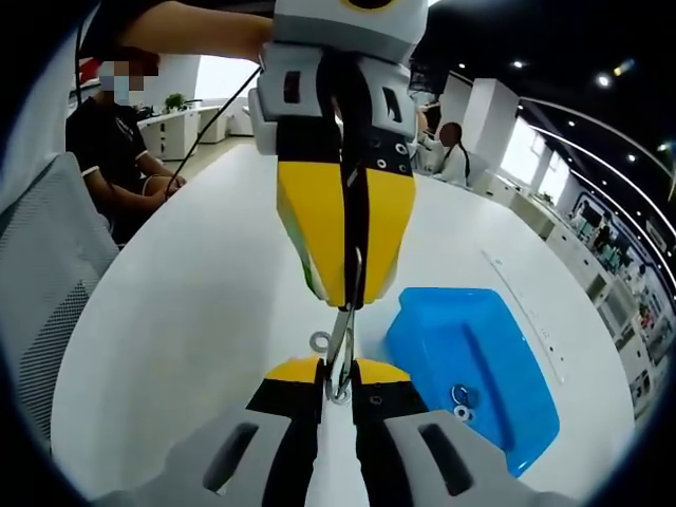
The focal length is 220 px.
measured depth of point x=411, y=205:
3.0 inches
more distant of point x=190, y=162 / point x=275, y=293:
Point x=190, y=162
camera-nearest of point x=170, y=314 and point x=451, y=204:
Point x=170, y=314
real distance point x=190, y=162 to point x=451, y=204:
124.0 inches
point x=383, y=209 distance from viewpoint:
2.9 inches
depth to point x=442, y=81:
45.3 inches
